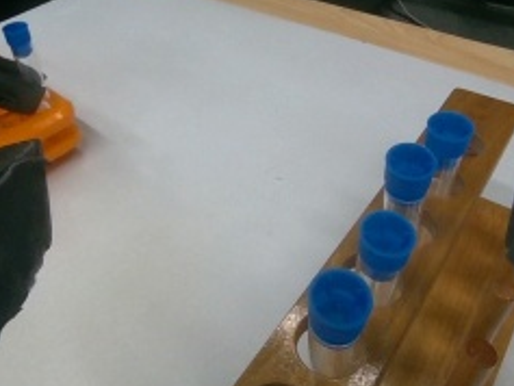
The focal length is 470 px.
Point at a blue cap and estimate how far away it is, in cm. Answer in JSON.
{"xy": [339, 298], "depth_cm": 12.3}
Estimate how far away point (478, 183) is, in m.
0.20
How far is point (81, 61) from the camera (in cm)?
49.3
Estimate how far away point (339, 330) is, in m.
0.12
